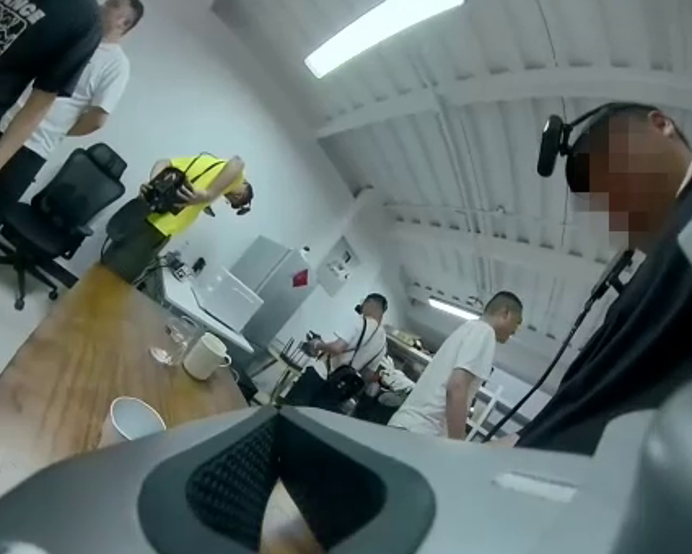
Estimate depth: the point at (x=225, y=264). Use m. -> 2.047 meters
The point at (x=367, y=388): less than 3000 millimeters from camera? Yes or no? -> yes
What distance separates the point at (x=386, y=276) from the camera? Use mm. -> 3702 millimeters
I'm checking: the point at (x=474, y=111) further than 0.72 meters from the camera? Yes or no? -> yes
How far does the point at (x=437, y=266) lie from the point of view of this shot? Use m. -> 3.512 meters
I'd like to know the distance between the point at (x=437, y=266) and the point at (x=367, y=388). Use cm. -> 219.9 centimeters
